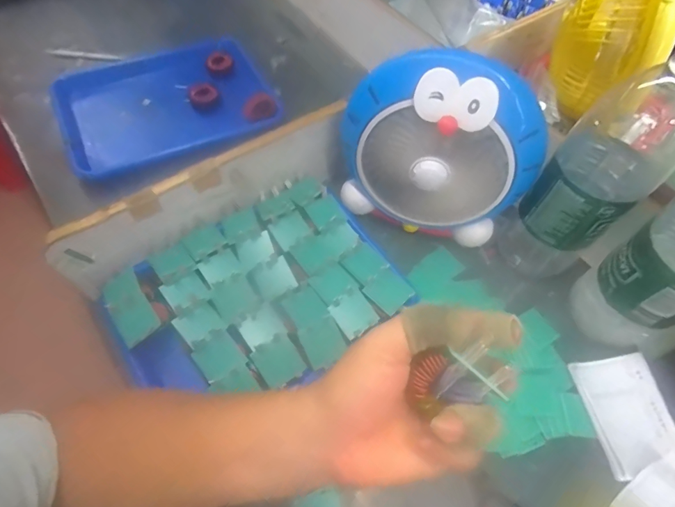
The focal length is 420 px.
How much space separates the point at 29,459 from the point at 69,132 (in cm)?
54.6

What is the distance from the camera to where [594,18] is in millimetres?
596

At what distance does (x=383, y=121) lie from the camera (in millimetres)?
481

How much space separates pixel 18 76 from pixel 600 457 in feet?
3.37

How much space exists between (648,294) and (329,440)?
0.38 meters

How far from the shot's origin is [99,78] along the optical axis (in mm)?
725

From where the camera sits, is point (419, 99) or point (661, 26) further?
point (661, 26)

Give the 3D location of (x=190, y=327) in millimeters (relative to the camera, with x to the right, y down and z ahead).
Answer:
(-171, 86, 485)

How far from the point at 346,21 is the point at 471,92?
1.665 ft

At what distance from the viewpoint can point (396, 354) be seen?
0.24 metres

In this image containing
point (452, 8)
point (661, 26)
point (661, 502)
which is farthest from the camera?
point (452, 8)

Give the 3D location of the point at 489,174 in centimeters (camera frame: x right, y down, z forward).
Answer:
(17.5, -9.1, 48.0)

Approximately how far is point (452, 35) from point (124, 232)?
0.57 meters

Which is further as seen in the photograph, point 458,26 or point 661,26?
point 458,26

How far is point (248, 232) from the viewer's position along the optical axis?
1.762ft

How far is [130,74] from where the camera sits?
0.74 meters

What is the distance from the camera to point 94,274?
49.2cm

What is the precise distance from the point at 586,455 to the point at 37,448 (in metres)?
0.52

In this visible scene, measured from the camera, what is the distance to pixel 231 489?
0.912 ft

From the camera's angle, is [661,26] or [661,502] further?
[661,26]

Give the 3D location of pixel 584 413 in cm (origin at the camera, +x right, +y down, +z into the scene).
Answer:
(29.0, 18.7, 48.8)

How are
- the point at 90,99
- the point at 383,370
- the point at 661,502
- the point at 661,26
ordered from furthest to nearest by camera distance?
1. the point at 90,99
2. the point at 661,26
3. the point at 661,502
4. the point at 383,370

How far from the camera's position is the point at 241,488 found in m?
0.28
